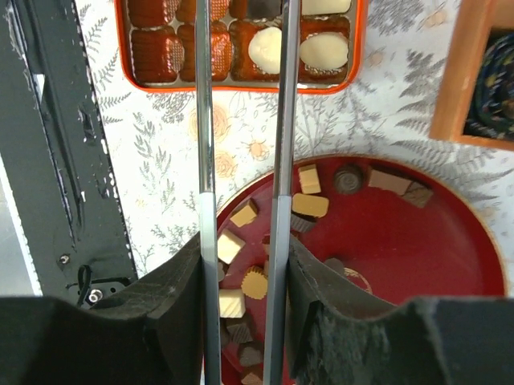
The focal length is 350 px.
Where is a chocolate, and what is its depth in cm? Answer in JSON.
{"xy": [349, 178], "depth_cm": 31.3}
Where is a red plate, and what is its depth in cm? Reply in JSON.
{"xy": [420, 252], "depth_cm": 33.6}
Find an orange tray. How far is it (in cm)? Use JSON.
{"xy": [316, 87], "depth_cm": 28.0}
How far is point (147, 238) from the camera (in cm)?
37.1
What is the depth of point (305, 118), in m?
0.326
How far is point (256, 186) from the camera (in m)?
0.331
